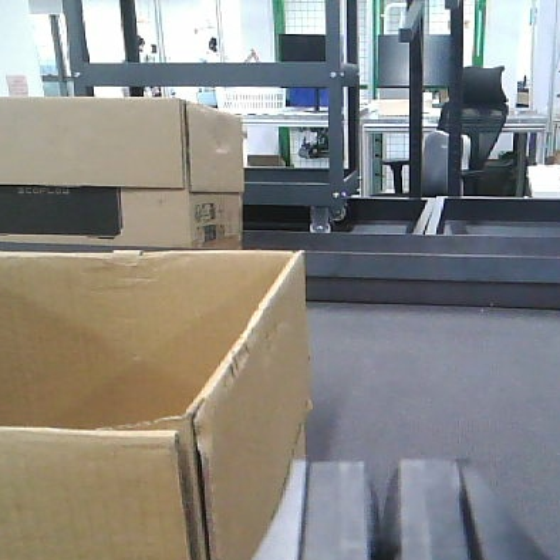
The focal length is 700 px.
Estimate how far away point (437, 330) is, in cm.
92.3
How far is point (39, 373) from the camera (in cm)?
62.2
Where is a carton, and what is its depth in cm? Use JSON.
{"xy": [134, 171], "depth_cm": 108.5}
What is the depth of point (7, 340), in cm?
61.2
